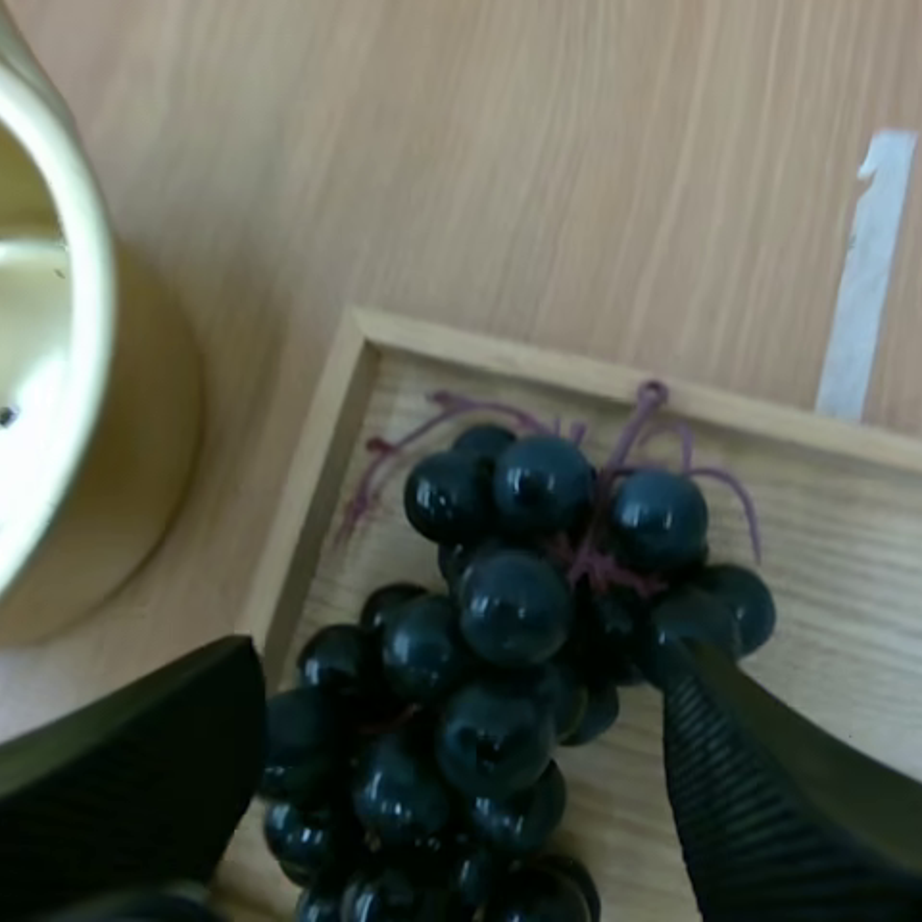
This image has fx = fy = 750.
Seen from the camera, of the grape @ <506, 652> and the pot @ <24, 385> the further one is the pot.
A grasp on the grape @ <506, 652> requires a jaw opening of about 0.021 meters.
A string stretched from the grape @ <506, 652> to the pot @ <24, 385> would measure 0.189 meters.
